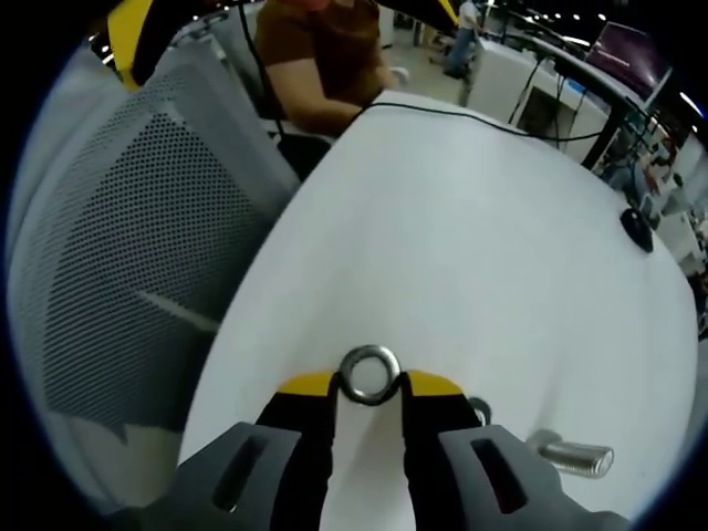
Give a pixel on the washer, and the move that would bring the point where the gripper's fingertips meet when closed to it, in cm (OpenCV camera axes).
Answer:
(367, 375), offset (-0.1, -0.2, -0.1)

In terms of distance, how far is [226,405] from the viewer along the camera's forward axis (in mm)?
114

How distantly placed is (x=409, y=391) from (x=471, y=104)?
2278 millimetres

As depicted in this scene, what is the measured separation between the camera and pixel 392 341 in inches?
5.24

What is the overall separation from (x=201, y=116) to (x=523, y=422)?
298 millimetres

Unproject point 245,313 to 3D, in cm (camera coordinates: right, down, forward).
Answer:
(-7.8, 2.8, 14.2)

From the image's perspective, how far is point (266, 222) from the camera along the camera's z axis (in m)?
0.188

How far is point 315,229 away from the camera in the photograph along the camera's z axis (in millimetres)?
169

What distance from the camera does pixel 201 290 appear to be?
153 mm

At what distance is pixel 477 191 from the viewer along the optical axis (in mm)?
185

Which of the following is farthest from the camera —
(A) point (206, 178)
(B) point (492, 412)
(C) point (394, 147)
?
(C) point (394, 147)

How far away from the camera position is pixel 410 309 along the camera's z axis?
5.57 inches

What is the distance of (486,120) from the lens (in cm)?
25.1

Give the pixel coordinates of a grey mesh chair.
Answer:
(123, 245)

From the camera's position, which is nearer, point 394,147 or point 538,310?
point 538,310

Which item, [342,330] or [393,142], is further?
[393,142]

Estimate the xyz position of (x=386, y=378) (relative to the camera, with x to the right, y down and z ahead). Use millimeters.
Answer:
(14, 61, 124)

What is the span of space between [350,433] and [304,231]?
138 millimetres
